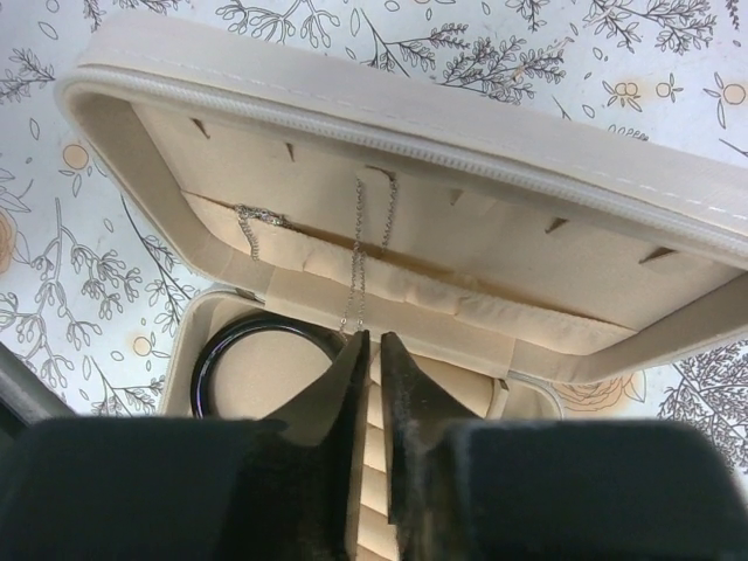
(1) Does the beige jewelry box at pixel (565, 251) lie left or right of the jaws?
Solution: right
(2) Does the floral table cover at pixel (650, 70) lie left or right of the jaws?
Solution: right
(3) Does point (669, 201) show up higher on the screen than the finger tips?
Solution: yes
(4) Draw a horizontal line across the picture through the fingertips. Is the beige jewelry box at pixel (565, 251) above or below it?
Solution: above
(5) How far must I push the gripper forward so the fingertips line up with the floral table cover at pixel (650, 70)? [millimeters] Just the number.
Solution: 106
